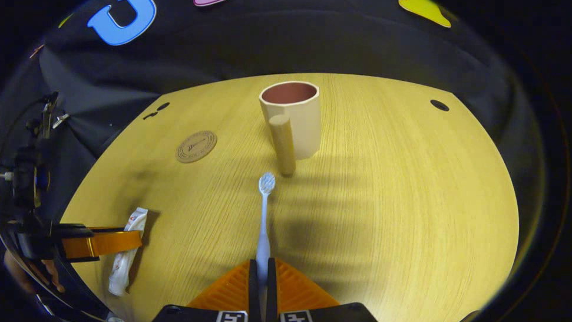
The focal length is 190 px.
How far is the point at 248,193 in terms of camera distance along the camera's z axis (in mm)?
244

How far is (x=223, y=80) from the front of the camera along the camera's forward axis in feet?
1.948

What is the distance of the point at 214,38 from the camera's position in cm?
41.2

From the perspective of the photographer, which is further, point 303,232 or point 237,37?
point 237,37

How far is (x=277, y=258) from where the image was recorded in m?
0.176

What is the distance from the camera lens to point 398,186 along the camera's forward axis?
0.711 ft

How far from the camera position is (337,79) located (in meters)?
0.466

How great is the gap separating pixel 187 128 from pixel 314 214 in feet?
1.203

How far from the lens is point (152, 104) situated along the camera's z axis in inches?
24.93

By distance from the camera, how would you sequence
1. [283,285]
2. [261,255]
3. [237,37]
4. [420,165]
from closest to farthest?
[283,285] → [261,255] → [420,165] → [237,37]

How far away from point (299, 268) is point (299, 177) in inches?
5.10

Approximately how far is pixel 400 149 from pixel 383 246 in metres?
0.172

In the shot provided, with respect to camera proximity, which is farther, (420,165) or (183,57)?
(183,57)

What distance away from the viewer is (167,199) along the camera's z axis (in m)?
0.255

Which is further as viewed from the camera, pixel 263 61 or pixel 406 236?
pixel 263 61

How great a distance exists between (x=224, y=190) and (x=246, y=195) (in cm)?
3.7

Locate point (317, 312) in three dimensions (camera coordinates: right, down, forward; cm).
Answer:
(1.8, 7.4, 5.7)

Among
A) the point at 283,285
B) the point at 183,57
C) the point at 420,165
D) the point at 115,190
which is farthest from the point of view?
the point at 183,57

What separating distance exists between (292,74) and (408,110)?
0.356 meters

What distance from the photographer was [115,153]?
1.329 feet

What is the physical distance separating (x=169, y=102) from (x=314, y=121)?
1.983ft

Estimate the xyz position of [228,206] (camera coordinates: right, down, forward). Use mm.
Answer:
(-75, 68, 233)

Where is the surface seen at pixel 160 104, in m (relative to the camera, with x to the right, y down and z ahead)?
(-0.482, -0.272, 0.600)
